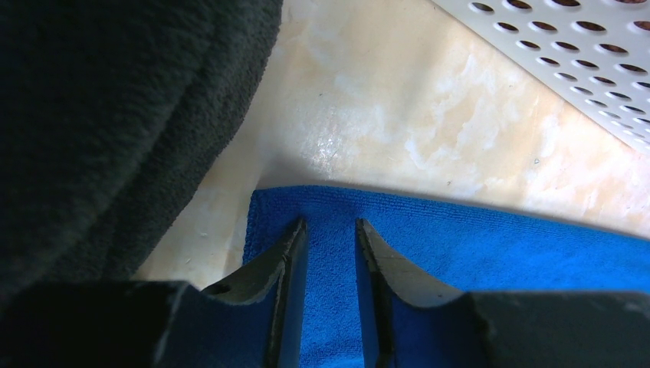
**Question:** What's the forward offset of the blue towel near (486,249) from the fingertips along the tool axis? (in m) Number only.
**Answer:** 0.017

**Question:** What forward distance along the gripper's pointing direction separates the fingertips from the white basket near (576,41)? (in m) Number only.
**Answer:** 0.026

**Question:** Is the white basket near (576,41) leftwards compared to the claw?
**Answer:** No

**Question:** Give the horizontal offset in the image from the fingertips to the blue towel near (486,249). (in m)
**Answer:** 0.094 right

